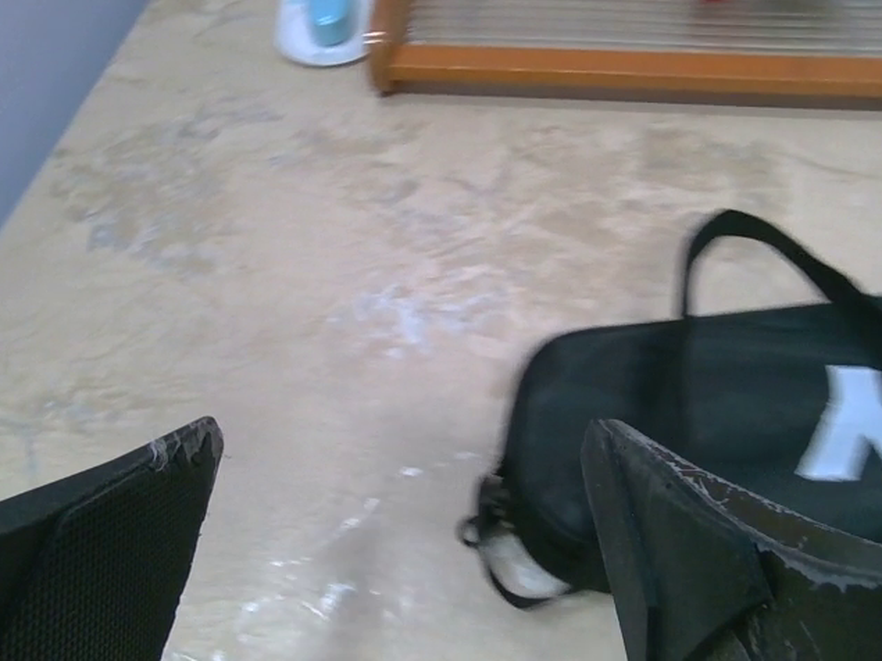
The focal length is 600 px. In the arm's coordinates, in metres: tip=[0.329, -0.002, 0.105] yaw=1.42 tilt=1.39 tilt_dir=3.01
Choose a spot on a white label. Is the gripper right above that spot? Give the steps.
White label: at (859, 428)
Where the gripper would land: (440, 525)
Error right in the image ~ 0.147 m
Error up in the image ~ 0.023 m
Image right, in the arm's axes = (cos(yaw), sin(yaw)) = (cos(1.42), sin(1.42)) = (0.150, 0.989)
Image up, in the arm's axes = (-sin(yaw), cos(yaw)) = (-0.989, 0.150)
Move = error right * image right + error up * image up = 0.147 * (0.150, 0.989) + 0.023 * (-0.989, 0.150) = (-0.001, 0.149) m
New position = tip + move = (0.329, -0.002) + (-0.001, 0.149) = (0.328, 0.147) m
Length of the move = sqrt((-0.001)**2 + 0.149**2) = 0.149 m
Lined up (within 0.02 m)? 0.149 >= 0.02, so no
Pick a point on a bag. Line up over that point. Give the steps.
Bag: at (753, 393)
Where the gripper would land: (440, 525)
Error right in the image ~ 0.115 m
Error up in the image ~ 0.039 m
Image right, in the arm's axes = (cos(yaw), sin(yaw)) = (cos(1.42), sin(1.42)) = (0.150, 0.989)
Image up, in the arm's axes = (-sin(yaw), cos(yaw)) = (-0.989, 0.150)
Move = error right * image right + error up * image up = 0.115 * (0.150, 0.989) + 0.039 * (-0.989, 0.150) = (-0.021, 0.120) m
New position = tip + move = (0.329, -0.002) + (-0.021, 0.120) = (0.308, 0.118) m
Length of the move = sqrt((-0.021)**2 + 0.120**2) = 0.122 m
Lined up before the move (within 0.02 m)? 0.122 >= 0.02, so no
